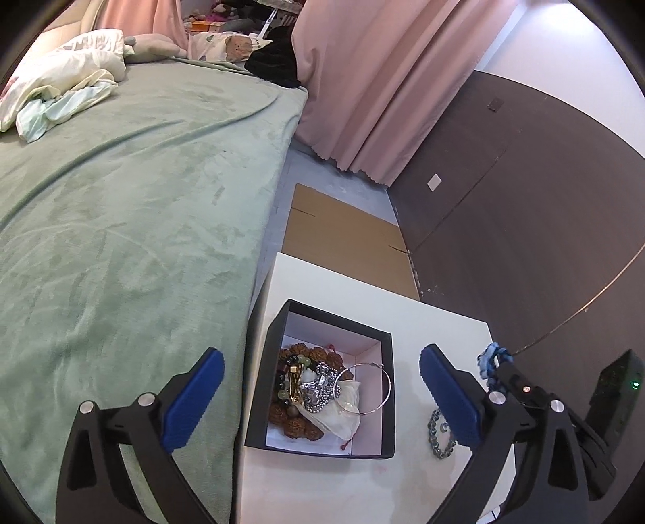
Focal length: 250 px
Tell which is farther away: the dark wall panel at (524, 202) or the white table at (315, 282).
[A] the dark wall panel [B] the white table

[A] the dark wall panel

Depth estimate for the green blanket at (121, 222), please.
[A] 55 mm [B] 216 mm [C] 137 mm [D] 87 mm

[B] 216 mm

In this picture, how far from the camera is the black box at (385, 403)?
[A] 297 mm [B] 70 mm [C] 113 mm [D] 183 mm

[D] 183 mm

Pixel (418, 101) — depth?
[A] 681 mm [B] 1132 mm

[B] 1132 mm

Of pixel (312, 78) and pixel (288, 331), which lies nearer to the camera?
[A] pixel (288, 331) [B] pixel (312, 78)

[A] pixel (288, 331)

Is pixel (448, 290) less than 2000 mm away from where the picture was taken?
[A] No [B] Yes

[B] Yes

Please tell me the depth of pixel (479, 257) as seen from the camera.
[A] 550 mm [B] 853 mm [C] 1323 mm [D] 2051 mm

[B] 853 mm

